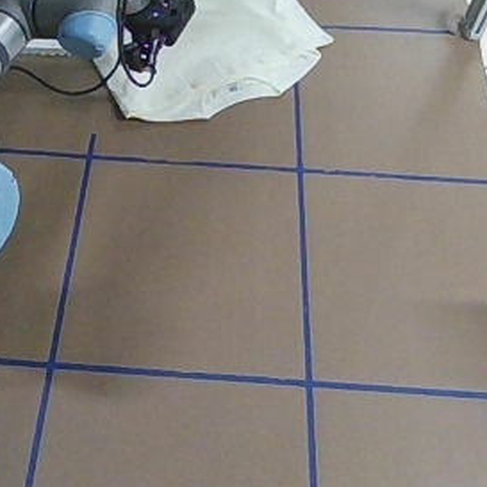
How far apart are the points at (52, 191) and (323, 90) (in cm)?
58.6
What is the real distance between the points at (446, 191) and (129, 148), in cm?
59.4
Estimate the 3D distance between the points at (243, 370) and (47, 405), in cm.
30.1
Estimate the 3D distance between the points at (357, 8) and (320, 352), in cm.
83.3
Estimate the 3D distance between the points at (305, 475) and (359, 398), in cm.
14.1
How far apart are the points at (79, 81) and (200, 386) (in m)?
0.67
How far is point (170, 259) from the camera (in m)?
1.13
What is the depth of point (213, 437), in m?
0.96
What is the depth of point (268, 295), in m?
1.09
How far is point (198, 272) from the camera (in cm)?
111.1
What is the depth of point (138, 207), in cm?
118.6
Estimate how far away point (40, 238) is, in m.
1.15
